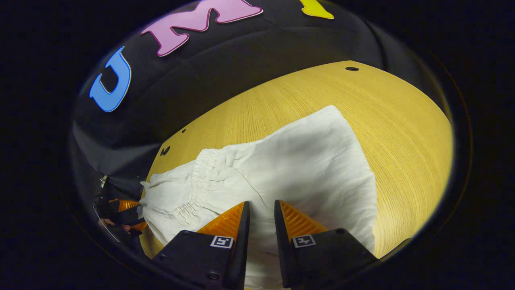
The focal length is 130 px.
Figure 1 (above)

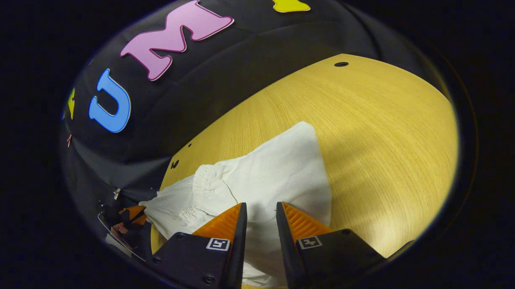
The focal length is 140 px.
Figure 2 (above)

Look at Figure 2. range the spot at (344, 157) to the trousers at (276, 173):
10 cm
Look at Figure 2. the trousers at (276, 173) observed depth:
19 cm
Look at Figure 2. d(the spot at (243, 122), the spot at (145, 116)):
41 cm
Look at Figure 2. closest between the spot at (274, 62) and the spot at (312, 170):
the spot at (312, 170)
